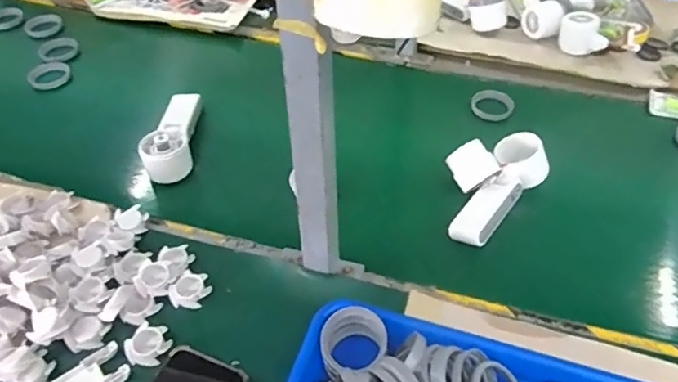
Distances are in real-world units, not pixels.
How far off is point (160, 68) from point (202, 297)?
541mm

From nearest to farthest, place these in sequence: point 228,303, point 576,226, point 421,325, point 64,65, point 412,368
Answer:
1. point 412,368
2. point 421,325
3. point 228,303
4. point 576,226
5. point 64,65

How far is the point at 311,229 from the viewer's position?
0.546 m

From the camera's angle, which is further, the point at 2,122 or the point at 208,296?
the point at 2,122

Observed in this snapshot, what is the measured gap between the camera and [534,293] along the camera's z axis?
0.844 m

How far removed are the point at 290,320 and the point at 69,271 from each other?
0.249m

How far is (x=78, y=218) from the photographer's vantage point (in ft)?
2.199

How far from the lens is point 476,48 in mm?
942

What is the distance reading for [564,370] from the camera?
49.9cm

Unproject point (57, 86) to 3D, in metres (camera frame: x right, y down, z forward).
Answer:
(-0.466, -0.175, 0.922)

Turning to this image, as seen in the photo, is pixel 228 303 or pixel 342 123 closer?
pixel 228 303

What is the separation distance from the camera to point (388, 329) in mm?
530

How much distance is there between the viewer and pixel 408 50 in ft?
2.991

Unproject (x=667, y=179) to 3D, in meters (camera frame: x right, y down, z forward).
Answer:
(0.477, -0.017, 0.784)

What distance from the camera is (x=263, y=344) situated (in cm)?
55.3

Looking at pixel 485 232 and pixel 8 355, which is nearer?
pixel 8 355

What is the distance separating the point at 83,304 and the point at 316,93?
341 mm

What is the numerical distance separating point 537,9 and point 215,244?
685 millimetres

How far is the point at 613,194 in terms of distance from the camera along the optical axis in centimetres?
82.0

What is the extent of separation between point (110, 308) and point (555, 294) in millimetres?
613

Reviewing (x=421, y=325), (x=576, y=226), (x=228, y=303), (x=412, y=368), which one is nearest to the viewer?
(x=412, y=368)

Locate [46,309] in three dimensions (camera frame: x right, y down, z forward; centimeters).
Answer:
(-29.0, 11.6, 56.6)

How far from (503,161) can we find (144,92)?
0.616 meters
